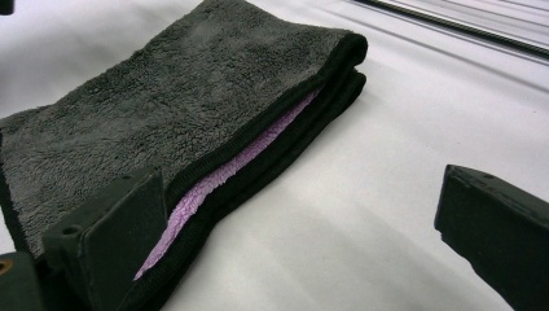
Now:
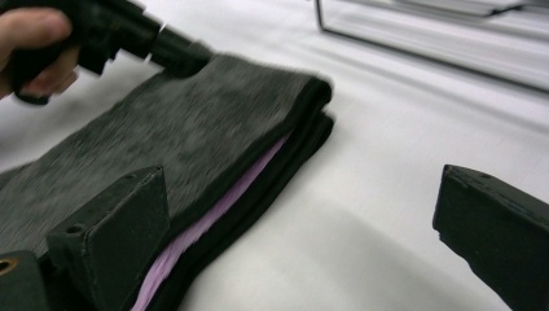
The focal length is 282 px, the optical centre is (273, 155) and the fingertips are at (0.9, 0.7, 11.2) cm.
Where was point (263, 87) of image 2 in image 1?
[294, 43]
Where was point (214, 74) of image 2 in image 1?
[241, 30]
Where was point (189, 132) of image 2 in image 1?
[215, 83]
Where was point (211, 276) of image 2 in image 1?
[234, 225]
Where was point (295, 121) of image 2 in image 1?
[327, 77]
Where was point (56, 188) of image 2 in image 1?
[75, 130]
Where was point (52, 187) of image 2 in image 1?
[71, 129]
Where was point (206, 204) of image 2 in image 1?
[234, 149]
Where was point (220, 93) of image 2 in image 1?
[248, 48]
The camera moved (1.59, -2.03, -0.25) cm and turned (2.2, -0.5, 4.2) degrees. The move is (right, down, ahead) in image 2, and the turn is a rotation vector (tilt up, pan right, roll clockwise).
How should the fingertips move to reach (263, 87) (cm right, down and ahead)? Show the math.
In image 1: (294, 43)
Lens distortion: small
Without the rotation = (294, 43) rotated by (-2.2, 0.5, -4.2) degrees = (288, 54)
Shift in y = 54 − 87 = -33 px
Pixels from centre = 54 − 155 = -101 px
Depth = (focal length × move down − pixels from centre × move ahead) / shift = (282 × (-2.03) − (-101) × (-0.25)) / (-33) = (-572.46 − 25.25) / (-33) = -597.71 / (-33) = 18.1 cm
Right of the camera = (x − centre x) × depth / focal length = (263 − 273) × 18.1 / 282 = -0.6 cm
Down from the camera = (y − centre y) × depth / focal length = (87 − 155) × 18.1 / 282 = -4.4 cm
Offset = (right, down, depth) − fingertips = (-0.6, -4.4, 18.1) − (0.9, 0.7, 11.2) = (-1.5, -5.1, 6.9) cm
Between the fingers? no
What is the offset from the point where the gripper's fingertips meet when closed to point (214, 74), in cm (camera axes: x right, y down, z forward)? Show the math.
In image 1: (241, 30)
Lens distortion: small
Without the rotation = (241, 30) rotated by (-2.2, 0.5, -4.2) degrees = (235, 45)
Shift in y = 45 − 74 = -29 px
Pixels from centre = 45 − 155 = -110 px
Depth = (focal length × move down − pixels from centre × move ahead) / shift = (282 × (-2.03) − (-110) × (-0.25)) / (-29) = (-572.46 − 27.5) / (-29) = -599.96 / (-29) = 20.7 cm
Right of the camera = (x − centre x) × depth / focal length = (214 − 273) × 20.7 / 282 = -4.3 cm
Down from the camera = (y − centre y) × depth / focal length = (74 − 155) × 20.7 / 282 = -5.9 cm
Offset = (right, down, depth) − fingertips = (-4.3, -5.9, 20.7) − (0.9, 0.7, 11.2) = (-5.2, -6.6, 9.5) cm
Between the fingers? no
